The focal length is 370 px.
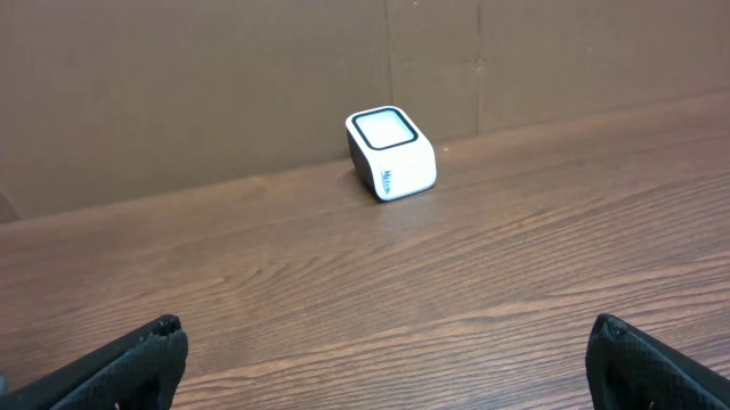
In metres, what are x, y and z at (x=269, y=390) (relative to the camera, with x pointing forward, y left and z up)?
(0.271, 0.071, -0.136)

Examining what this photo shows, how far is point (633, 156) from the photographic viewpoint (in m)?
0.510

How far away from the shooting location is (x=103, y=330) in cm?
34.5

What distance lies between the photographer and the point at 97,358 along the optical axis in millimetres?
72

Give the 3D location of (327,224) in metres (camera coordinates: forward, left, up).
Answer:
(0.457, 0.047, -0.023)

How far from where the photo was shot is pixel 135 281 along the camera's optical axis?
1.332ft

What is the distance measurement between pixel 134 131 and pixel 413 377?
56.2 cm

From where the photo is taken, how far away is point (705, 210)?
0.389 meters

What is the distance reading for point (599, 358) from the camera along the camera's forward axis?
0.089 m

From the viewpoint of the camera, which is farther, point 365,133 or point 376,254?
point 365,133

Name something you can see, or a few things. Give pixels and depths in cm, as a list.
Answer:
- scanner (392,152): 47.1 cm

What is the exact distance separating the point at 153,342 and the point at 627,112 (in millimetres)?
793

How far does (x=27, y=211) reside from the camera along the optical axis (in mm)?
623

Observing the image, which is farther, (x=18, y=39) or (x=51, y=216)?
(x=51, y=216)

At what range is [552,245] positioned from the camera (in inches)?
14.68

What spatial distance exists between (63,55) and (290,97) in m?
0.317

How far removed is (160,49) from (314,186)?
294mm

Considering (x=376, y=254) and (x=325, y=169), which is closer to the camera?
(x=376, y=254)
